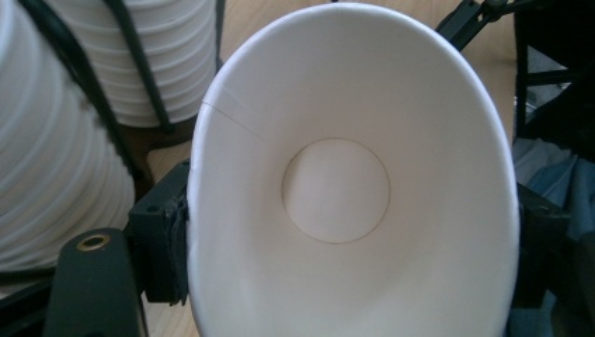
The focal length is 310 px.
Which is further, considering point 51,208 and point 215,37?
point 215,37

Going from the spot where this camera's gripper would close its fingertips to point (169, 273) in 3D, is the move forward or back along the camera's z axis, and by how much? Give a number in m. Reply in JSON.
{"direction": "back", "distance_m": 0.046}

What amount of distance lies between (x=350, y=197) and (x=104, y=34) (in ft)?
0.431

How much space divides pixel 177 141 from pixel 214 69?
0.056 m

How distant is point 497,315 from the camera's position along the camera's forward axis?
0.065 m

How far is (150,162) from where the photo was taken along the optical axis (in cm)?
21.0

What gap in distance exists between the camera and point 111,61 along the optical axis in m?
0.150

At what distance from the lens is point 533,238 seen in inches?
2.58

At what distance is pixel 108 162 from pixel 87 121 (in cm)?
2.8

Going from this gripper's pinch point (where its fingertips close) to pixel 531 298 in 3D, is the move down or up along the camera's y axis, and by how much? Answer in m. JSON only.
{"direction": "down", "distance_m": 0.022}

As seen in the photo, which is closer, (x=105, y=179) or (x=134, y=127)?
(x=105, y=179)

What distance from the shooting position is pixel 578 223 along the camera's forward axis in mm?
273

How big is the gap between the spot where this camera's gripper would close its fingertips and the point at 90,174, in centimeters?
9.7

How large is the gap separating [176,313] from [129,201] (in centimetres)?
7.2

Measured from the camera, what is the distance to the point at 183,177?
8.0 centimetres

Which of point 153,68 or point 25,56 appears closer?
point 25,56

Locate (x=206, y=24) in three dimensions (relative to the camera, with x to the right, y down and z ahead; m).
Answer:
(-0.050, -0.080, 0.168)

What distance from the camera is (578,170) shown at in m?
0.304

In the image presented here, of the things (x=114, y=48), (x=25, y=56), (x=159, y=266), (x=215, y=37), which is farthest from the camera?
(x=215, y=37)

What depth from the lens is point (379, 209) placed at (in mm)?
131

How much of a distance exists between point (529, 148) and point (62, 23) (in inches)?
16.77

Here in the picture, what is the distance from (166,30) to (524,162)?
377mm

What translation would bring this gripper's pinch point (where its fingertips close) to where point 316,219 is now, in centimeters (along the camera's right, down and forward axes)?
(-0.1, 1.6, 2.7)

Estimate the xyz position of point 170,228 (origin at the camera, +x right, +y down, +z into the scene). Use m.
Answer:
(-0.028, 0.013, 0.067)

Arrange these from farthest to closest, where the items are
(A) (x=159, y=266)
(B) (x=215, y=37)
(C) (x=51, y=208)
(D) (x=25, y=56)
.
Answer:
1. (B) (x=215, y=37)
2. (C) (x=51, y=208)
3. (D) (x=25, y=56)
4. (A) (x=159, y=266)

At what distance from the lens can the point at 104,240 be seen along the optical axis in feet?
0.208

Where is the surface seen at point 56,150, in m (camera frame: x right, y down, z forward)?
(-0.082, -0.006, 0.103)
